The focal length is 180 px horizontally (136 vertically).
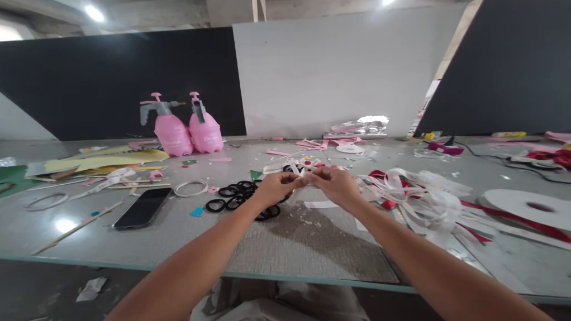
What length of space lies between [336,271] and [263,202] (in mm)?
177

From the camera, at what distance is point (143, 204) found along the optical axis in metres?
0.39

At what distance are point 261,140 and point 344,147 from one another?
427mm

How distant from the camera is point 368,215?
31.1 centimetres

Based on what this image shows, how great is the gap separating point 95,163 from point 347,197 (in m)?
0.97

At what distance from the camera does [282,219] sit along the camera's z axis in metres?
0.37

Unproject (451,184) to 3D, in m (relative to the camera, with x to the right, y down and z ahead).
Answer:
(0.402, 0.079, 0.480)

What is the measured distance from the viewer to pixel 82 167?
0.61 metres

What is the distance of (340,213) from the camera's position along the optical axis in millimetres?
408

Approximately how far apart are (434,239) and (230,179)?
500 millimetres

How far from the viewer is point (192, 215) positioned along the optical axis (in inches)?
14.82

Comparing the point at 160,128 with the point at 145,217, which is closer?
the point at 145,217

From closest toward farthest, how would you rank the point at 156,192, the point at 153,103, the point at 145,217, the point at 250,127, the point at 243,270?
the point at 243,270
the point at 145,217
the point at 156,192
the point at 153,103
the point at 250,127

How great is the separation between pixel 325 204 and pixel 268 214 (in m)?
0.15

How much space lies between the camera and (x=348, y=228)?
14.13 inches

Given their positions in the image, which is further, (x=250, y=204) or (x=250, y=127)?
(x=250, y=127)

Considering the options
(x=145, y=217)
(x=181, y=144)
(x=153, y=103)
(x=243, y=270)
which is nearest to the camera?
(x=243, y=270)

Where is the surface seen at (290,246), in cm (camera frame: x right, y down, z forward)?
(0.9, 20.5, 30.7)

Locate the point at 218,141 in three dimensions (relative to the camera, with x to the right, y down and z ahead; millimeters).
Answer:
(-308, -113, 789)

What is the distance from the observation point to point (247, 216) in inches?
11.64

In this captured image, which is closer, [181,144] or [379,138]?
[181,144]

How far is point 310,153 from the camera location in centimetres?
78.3

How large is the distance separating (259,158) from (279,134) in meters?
0.34
